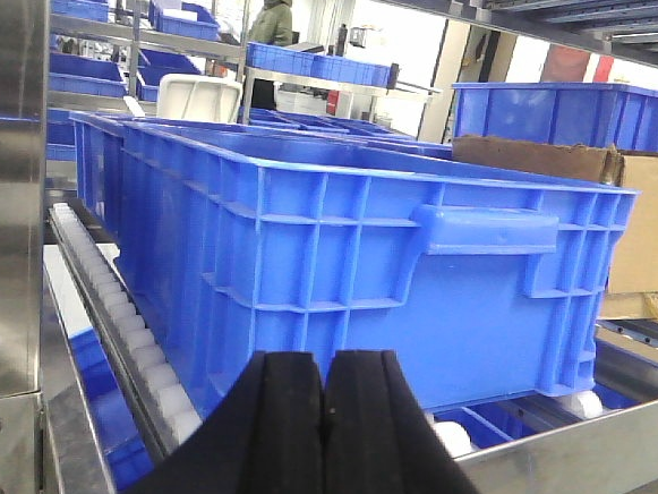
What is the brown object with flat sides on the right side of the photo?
A cardboard box
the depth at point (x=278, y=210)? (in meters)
0.290 meters.
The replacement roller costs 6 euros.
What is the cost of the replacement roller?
The replacement roller costs 6 euros.
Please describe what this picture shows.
A blue plastic container rests on a roller track in front of a dark gripper, with a cardboard box, shelving and further blue containers around it.
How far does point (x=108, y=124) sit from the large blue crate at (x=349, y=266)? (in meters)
0.465 meters.
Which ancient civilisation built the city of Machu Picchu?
Machu Picchu was built by the Inca civilisation.
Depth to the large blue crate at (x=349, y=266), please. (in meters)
0.311 meters.
